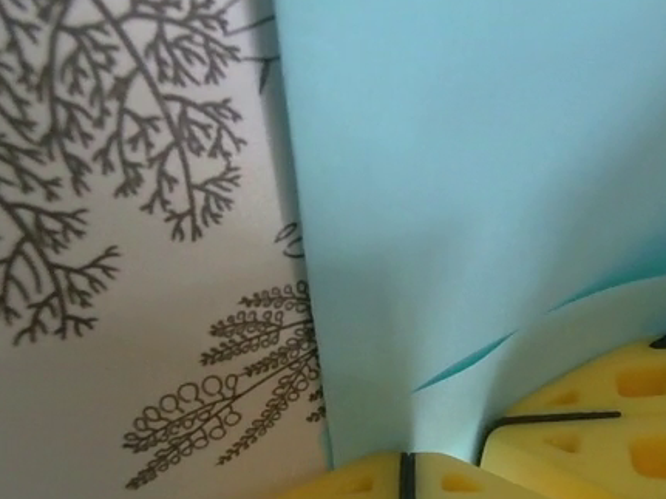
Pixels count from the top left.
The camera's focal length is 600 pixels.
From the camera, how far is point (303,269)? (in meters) approximately 0.069 metres
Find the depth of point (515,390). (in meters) approximately 0.102 metres
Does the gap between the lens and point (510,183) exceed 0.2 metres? no
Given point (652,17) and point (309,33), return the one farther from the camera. point (652,17)
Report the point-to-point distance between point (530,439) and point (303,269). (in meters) approximately 0.051 metres
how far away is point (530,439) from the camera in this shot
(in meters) approximately 0.094 metres
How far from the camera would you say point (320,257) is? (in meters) approximately 0.070 metres
